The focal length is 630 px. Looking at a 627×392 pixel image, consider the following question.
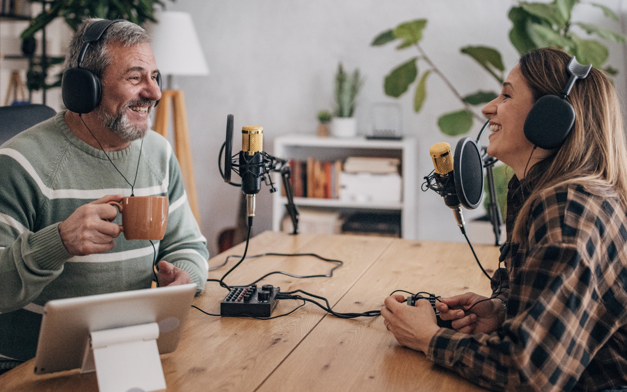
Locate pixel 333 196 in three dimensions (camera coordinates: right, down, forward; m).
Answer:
(0.11, 0.00, 3.62)

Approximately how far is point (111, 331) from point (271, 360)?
0.28 metres

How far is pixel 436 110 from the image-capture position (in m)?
3.69

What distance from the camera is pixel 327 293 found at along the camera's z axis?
5.01ft

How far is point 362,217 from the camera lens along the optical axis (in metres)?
3.61

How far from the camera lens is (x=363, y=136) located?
3780 millimetres

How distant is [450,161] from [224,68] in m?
2.91

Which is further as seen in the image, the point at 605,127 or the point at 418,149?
the point at 418,149

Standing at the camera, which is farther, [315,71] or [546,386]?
[315,71]

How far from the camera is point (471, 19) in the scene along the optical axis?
11.7 feet

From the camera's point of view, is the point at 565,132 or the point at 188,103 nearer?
the point at 565,132

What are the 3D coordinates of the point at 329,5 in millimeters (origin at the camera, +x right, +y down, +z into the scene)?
(98, -1128, 3782)

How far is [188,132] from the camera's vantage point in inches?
160

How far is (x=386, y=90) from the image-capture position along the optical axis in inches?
129

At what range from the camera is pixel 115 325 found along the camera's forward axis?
1.00 metres

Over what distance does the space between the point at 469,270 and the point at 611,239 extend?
762 millimetres

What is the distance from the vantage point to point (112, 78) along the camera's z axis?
151 centimetres

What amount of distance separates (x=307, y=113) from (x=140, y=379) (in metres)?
3.02

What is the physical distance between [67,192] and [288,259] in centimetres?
68

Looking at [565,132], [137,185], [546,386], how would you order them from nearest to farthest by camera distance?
1. [546,386]
2. [565,132]
3. [137,185]

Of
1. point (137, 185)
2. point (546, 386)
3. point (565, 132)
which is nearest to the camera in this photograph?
point (546, 386)

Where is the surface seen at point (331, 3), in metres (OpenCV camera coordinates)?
(0.11, -1.14, 3.78)

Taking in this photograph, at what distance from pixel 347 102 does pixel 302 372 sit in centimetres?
272
